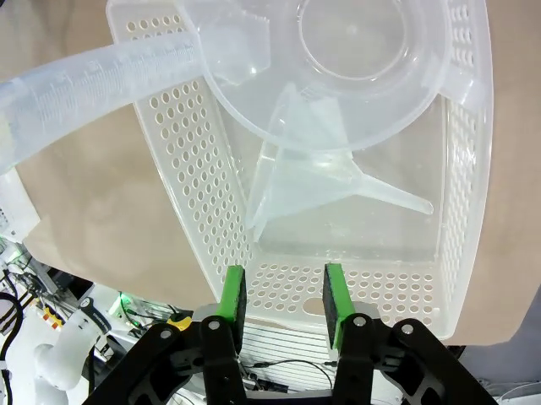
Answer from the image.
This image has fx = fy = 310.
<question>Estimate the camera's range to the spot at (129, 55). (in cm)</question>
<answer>approximately 11.9 cm</answer>
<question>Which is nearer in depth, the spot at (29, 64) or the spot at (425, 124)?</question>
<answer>the spot at (425, 124)</answer>
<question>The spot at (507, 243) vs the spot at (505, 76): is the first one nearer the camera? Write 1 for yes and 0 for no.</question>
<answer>0</answer>
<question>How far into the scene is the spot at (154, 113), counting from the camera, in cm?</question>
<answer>approximately 19.8 cm</answer>
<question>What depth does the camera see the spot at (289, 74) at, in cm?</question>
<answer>approximately 22.0 cm</answer>
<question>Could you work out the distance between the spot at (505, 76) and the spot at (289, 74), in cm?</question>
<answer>approximately 16.4 cm</answer>
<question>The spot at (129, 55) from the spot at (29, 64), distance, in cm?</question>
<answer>approximately 38.3 cm</answer>
